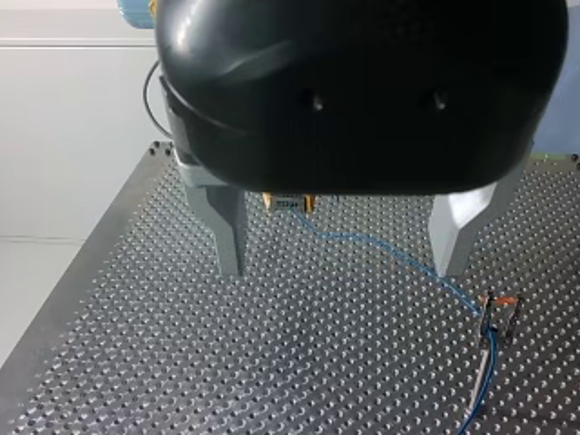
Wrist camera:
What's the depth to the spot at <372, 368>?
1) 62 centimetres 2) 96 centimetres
1) 62 centimetres
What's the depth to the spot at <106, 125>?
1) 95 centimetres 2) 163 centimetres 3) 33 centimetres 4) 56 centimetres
2) 163 centimetres
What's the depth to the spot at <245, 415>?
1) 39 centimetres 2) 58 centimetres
2) 58 centimetres
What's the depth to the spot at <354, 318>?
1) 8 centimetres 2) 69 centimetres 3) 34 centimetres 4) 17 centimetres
2) 69 centimetres
